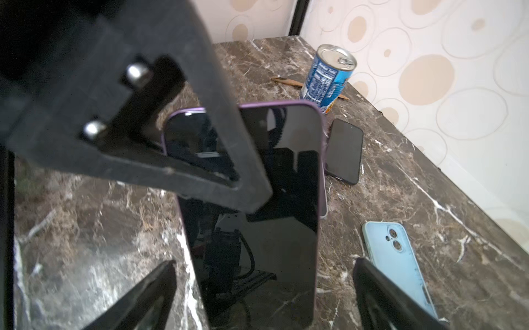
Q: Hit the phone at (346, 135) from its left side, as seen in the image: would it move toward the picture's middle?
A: no
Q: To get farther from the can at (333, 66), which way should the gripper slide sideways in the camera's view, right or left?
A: left
